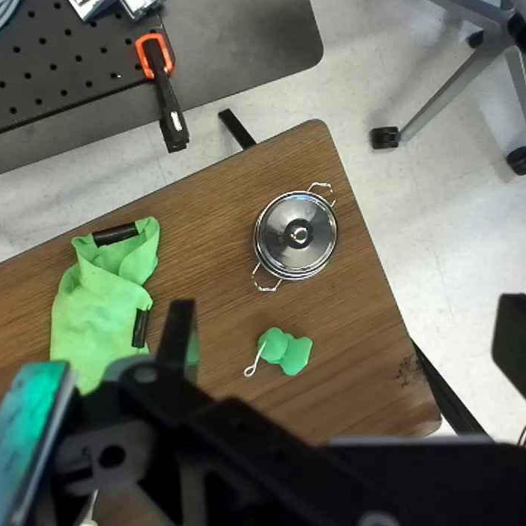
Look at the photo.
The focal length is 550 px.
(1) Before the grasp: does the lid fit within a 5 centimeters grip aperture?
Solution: no
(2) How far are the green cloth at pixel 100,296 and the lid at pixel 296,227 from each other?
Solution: Roughly 23.1 centimeters.
